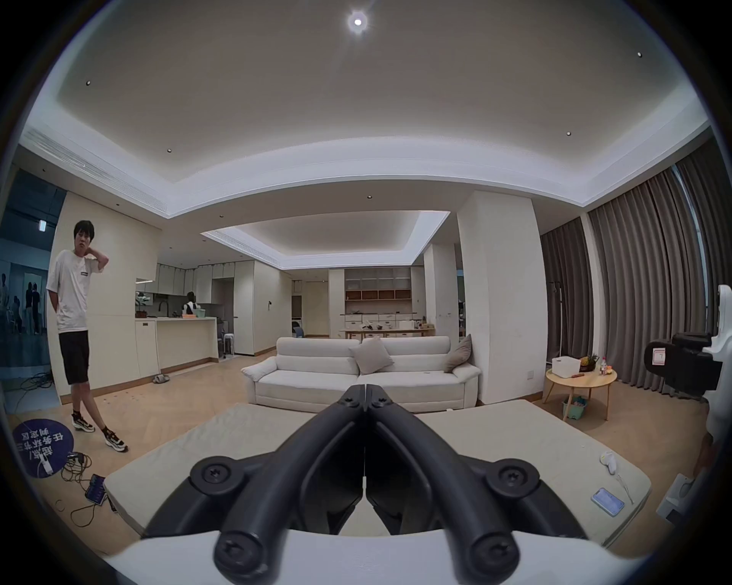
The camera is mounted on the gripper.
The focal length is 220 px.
Compare point (359, 285) with point (335, 372): which one is closer to the camera?
point (335, 372)
is point (232, 143) closer than 3 m to the camera
yep
Is point (266, 231) nearer to the camera than point (432, 171), or the other way round?
point (432, 171)
Estimate depth: point (225, 235). Give it in metres.
3.47 m
